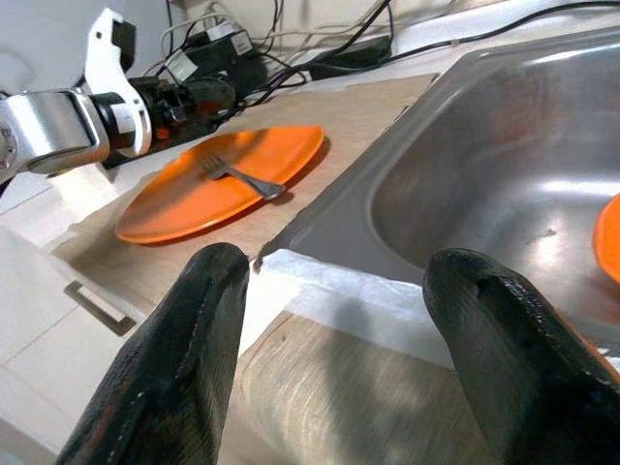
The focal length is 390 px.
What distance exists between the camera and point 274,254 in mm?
269

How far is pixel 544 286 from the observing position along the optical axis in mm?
395

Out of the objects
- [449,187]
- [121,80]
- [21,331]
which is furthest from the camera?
[21,331]

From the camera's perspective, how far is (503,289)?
74 millimetres

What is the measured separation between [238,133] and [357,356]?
15.88 inches

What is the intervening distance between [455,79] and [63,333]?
0.888 metres

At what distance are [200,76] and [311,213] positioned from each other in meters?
0.581

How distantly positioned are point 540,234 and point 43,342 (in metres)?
0.928

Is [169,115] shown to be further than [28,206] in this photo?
No

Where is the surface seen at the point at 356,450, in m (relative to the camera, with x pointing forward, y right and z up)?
(0.140, 0.017, -0.082)

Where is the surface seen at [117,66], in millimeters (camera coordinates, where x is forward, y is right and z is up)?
(345, -172, 143)

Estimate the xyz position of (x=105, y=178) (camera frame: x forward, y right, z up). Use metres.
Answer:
(0.621, -0.330, 0.076)

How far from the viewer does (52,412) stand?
2.753 feet

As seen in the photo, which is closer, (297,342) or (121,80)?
(297,342)

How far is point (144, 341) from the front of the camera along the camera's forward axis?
6.4cm

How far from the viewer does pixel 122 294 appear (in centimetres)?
29.8

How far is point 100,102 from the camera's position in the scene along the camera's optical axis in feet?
1.093

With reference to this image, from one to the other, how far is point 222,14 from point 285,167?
1.964ft

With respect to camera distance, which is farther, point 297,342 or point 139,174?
point 139,174

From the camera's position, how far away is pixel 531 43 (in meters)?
0.446

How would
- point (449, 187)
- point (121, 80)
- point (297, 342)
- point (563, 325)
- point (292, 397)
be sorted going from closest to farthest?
point (563, 325) → point (292, 397) → point (297, 342) → point (121, 80) → point (449, 187)

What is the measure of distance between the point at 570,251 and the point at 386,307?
1.079ft

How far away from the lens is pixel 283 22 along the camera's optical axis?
2.395 feet
